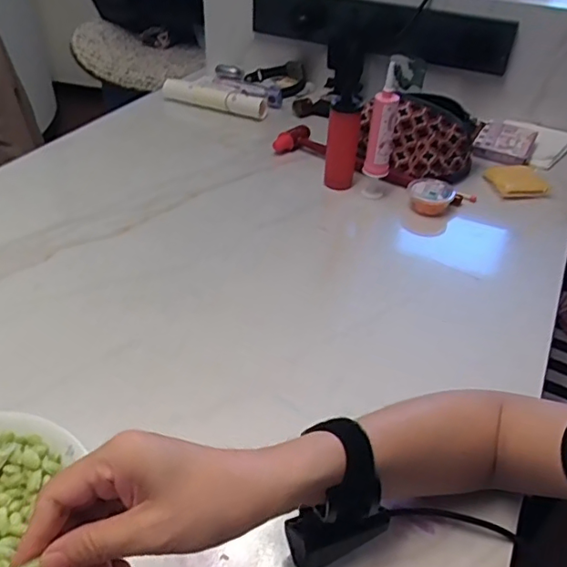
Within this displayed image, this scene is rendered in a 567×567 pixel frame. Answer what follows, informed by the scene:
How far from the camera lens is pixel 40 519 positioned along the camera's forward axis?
0.285m

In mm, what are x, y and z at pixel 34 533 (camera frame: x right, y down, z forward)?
(-127, 128, 284)

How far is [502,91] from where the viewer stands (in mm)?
1027

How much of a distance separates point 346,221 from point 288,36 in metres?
0.563

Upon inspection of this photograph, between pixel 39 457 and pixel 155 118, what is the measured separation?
0.802 metres

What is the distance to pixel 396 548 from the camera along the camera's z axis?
41.4 centimetres

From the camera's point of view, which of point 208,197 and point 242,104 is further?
point 242,104

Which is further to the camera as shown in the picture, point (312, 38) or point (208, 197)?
point (312, 38)

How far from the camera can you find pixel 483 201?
82.7 cm

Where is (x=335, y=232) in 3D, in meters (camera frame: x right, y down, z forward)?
(0.069, -0.068, 0.745)

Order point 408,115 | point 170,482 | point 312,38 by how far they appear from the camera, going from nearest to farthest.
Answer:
point 170,482
point 408,115
point 312,38

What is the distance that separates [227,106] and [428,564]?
2.834 ft

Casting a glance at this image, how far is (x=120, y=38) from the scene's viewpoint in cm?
167.3

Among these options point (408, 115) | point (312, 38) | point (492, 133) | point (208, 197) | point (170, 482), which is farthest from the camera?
point (312, 38)

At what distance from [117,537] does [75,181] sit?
72.6 centimetres

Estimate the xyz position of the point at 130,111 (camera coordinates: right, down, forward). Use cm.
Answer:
(-29.1, -32.7, 105.9)

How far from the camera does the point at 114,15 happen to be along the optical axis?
1.673 m

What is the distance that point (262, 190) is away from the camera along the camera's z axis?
81.0cm

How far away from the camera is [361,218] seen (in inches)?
30.92

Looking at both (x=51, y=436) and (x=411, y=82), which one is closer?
(x=51, y=436)

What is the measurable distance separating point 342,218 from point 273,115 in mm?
385

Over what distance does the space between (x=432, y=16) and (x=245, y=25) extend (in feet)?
1.291

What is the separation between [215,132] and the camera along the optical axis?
1.054 m
